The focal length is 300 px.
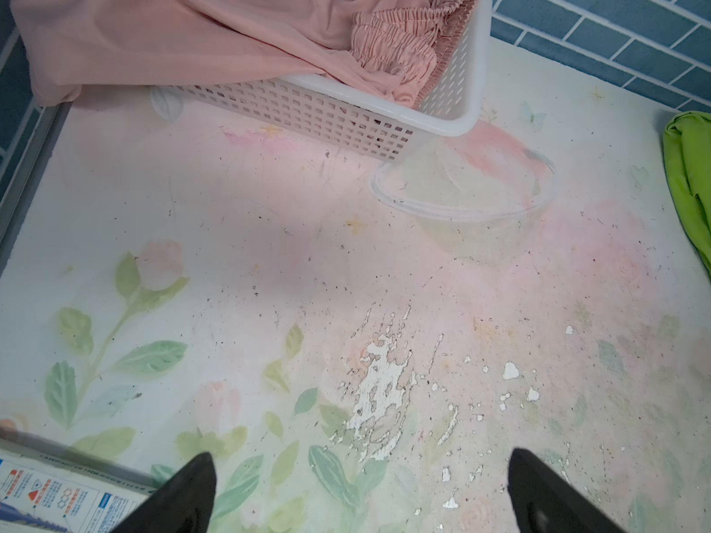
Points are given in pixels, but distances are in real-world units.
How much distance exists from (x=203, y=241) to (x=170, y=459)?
17.9 cm

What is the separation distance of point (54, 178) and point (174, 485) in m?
0.333

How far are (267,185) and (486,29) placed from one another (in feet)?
0.845

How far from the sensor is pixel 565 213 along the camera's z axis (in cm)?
41.1

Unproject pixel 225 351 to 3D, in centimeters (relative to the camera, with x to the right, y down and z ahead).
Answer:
(-11.9, 7.3, 27.1)

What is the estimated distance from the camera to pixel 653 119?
1.688 feet

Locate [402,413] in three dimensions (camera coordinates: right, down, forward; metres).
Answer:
(0.047, 0.138, 0.288)

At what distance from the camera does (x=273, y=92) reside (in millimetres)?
282

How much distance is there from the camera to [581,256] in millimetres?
397

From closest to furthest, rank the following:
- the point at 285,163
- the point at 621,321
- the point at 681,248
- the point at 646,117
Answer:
the point at 285,163 < the point at 621,321 < the point at 681,248 < the point at 646,117

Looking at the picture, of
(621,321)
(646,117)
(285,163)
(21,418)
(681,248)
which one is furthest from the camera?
(646,117)

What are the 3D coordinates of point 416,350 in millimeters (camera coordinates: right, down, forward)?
(65, 85, 309)

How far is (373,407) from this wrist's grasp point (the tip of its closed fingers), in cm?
20.7

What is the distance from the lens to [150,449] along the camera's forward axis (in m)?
0.237

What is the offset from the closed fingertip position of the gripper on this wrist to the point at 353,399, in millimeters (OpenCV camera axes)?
(-2, 64, 192)

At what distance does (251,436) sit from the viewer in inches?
10.04

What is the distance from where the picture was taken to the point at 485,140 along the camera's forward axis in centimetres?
41.3

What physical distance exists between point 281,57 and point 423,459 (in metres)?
0.341

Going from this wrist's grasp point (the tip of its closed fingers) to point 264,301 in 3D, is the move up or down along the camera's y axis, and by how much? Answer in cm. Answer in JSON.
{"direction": "up", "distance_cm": 2.5}

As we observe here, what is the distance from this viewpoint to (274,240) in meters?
0.311

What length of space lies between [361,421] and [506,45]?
1.754ft

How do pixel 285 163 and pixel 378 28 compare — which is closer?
pixel 378 28

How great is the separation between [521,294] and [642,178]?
31.2 centimetres

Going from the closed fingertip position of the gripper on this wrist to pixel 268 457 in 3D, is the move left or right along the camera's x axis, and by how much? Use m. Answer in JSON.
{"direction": "left", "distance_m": 0.077}

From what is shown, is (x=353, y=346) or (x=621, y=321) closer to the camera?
(x=353, y=346)

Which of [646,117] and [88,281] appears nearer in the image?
[88,281]

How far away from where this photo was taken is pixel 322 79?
24.2cm
